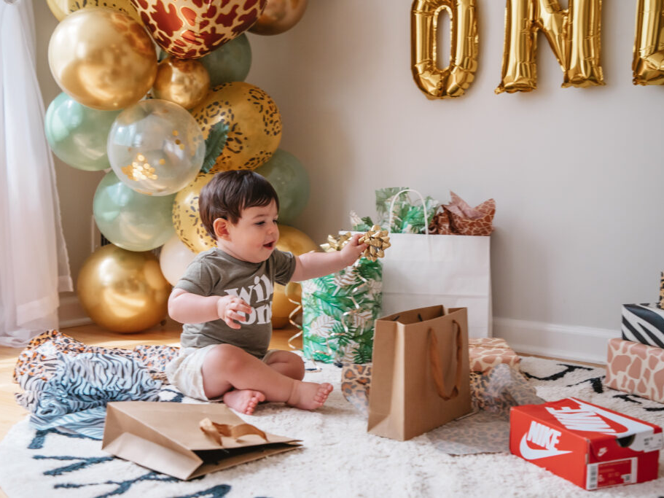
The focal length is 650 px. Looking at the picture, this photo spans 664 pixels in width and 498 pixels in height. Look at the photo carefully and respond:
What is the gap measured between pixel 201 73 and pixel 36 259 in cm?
87

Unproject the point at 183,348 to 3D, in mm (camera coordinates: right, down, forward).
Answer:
(-374, 251, 1634)

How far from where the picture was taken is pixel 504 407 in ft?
4.80

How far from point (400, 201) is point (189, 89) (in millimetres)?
791

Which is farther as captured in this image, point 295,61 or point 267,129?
point 295,61

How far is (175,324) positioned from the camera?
262 cm

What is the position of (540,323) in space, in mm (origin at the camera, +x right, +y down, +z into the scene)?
(706, 252, 2207)

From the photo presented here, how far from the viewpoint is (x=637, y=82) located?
1.96m

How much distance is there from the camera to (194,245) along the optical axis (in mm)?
2156

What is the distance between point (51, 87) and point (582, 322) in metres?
2.14

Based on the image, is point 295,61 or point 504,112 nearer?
point 504,112

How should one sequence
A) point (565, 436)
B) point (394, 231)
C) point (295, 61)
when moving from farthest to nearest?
1. point (295, 61)
2. point (394, 231)
3. point (565, 436)

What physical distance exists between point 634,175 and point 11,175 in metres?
2.04

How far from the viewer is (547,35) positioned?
209 cm

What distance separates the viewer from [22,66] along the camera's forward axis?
88.0 inches

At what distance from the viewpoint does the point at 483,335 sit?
6.84 feet

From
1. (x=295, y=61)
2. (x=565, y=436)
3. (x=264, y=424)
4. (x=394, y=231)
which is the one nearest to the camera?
(x=565, y=436)

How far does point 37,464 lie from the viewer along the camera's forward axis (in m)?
1.19

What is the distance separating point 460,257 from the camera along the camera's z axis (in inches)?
82.3

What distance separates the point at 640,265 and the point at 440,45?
1.02m

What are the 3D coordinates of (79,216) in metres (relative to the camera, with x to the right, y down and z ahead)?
(-1.04, -0.14, 2.68)

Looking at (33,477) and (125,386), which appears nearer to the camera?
(33,477)

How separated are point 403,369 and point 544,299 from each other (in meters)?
1.10
